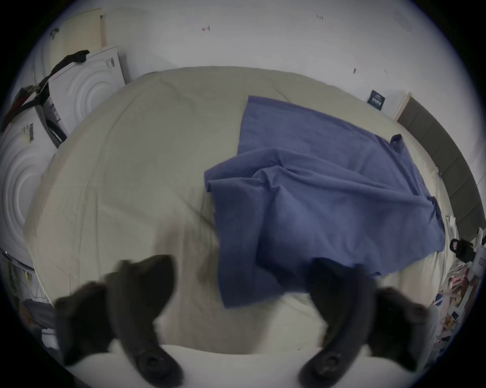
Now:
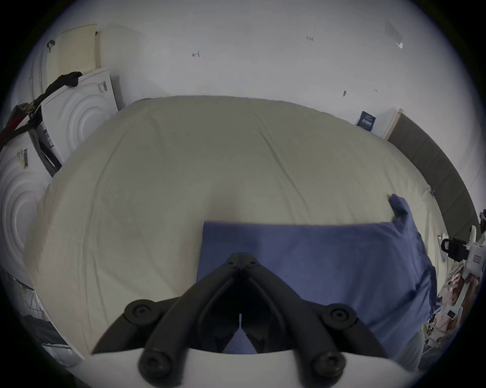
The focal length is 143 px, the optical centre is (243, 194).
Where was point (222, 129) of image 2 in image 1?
[238, 85]
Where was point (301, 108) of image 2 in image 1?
[312, 80]
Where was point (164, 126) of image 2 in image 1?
[179, 85]
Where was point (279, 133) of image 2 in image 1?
[293, 91]
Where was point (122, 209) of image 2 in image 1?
[136, 143]
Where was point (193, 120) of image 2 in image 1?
[207, 79]
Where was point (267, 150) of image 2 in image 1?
[284, 100]
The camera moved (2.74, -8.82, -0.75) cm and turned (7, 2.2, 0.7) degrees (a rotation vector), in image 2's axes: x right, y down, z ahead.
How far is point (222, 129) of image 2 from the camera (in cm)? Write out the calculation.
Match in image 1: (238, 85)
Lens distortion: too large to triangulate
Depth by eye ≈ 38.1 cm
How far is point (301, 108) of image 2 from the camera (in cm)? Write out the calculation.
Match in image 1: (312, 80)
Lens distortion: too large to triangulate
Depth by eye ≈ 66.8 cm
